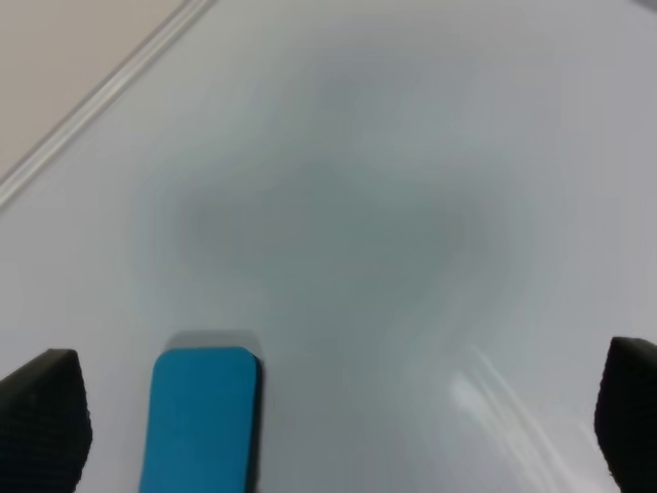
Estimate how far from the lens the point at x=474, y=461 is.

27.0 centimeters

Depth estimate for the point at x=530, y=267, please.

30.5 centimeters

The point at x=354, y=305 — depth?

31.2 centimeters

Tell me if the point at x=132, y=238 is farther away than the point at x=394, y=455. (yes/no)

yes

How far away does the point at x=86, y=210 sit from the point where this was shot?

37.6 centimeters

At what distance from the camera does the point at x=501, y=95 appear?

35.0 centimeters

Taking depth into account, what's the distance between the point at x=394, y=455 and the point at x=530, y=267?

11.1 centimeters

